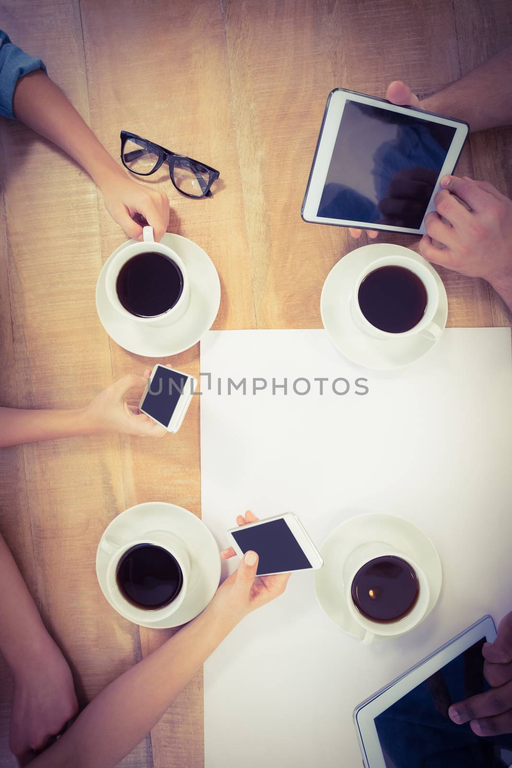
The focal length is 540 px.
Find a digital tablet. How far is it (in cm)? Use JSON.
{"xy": [378, 163], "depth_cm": 63.1}
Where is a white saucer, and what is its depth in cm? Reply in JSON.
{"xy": [349, 329], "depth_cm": 69.4}
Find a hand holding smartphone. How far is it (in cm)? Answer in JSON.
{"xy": [274, 544], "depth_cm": 63.8}
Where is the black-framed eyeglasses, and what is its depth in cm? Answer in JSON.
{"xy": [178, 165], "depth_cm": 72.7}
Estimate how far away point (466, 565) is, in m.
0.726
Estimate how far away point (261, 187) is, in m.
0.735
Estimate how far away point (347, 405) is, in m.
0.726
